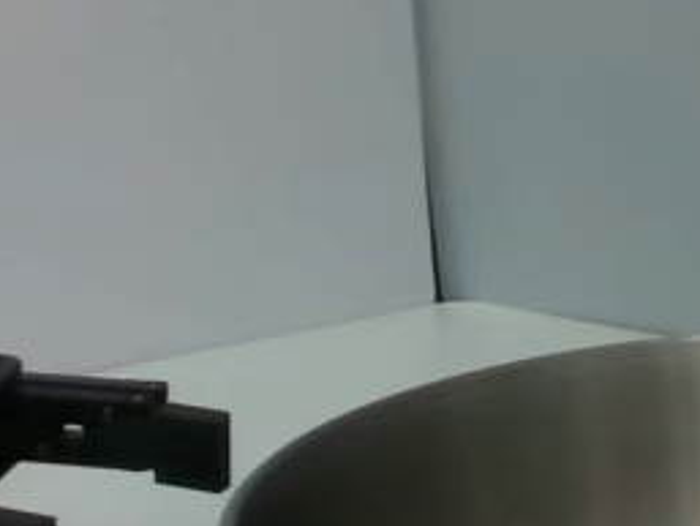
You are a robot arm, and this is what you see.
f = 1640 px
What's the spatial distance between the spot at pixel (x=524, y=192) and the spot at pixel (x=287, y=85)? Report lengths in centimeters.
14.6
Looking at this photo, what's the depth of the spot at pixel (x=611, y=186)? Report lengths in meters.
0.849
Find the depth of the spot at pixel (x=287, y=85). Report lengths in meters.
0.936
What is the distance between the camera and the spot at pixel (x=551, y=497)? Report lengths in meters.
0.396
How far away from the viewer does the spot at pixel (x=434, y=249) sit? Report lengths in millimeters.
1000
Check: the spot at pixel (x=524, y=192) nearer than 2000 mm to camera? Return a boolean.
True
